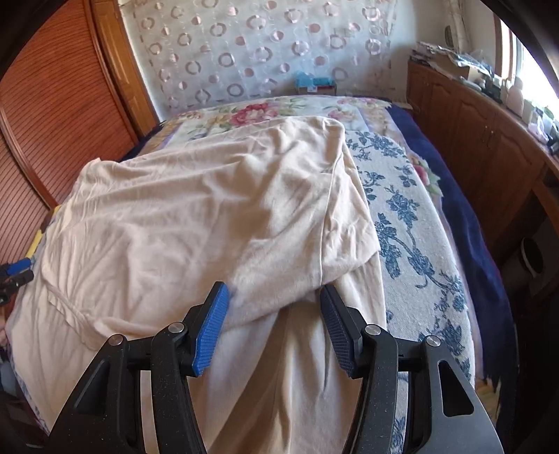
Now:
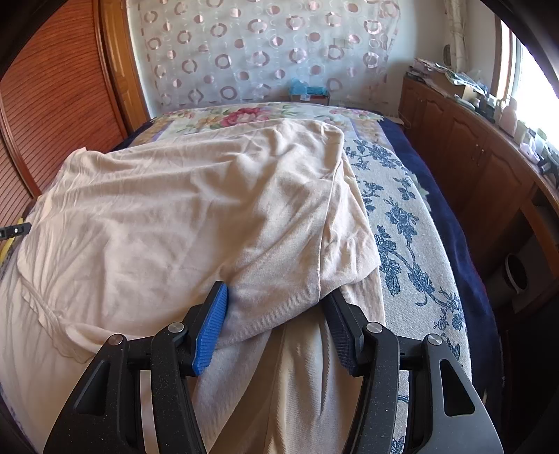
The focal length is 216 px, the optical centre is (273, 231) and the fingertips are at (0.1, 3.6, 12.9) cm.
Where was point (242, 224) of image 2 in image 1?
[251, 218]
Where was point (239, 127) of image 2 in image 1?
[245, 129]
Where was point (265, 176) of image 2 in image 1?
[270, 173]
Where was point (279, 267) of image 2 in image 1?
[284, 253]
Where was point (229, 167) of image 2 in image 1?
[237, 167]
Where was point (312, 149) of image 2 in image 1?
[313, 145]
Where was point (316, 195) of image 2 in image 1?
[317, 187]
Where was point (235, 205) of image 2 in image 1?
[244, 202]
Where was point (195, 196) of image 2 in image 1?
[207, 197]
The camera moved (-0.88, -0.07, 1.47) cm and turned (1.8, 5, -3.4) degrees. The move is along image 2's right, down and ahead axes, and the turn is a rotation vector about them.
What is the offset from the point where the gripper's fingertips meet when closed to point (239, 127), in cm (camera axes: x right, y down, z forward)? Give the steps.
Same point in image 1: (245, 129)
Lens distortion: small
Without the rotation = (245, 129) rotated by (-1.8, -5, 3.4) degrees = (232, 134)
Shift in x = 232 − 239 = -7 px, too small to triangulate
Depth by eye ≈ 25.2 cm
Right of the camera ≈ -4.4 cm
Down from the camera ≈ -13.3 cm
From the fingertips = (right, down, depth) − fingertips = (-4.4, -13.3, 25.2) − (0.1, 3.6, 12.9) = (-4.5, -16.9, 12.3) cm
Is that point where the fingertips would close? no
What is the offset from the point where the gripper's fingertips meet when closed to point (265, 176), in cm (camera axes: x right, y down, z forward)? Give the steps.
Same point in image 1: (270, 173)
Lens distortion: too large to triangulate
Depth by eye ≈ 16.3 cm
Right of the camera = (x − centre x) × depth ÷ focal length = (265 − 273) × 16.3 ÷ 216 = -0.6 cm
Down from the camera = (y − centre y) × depth ÷ focal length = (176 − 231) × 16.3 ÷ 216 = -4.2 cm
From the fingertips = (right, down, depth) − fingertips = (-0.6, -4.2, 16.3) − (0.1, 3.6, 12.9) = (-0.7, -7.8, 3.4) cm
Is that point where the fingertips would close? no
